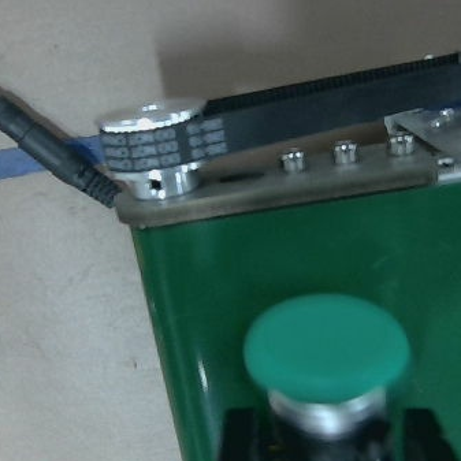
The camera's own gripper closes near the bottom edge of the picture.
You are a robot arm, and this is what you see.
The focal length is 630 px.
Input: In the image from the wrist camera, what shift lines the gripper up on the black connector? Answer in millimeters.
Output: left: 93 millimeters, up: 77 millimeters
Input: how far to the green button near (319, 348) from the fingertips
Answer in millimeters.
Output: about 27 millimeters
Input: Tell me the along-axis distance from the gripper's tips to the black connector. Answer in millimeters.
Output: about 59 millimeters
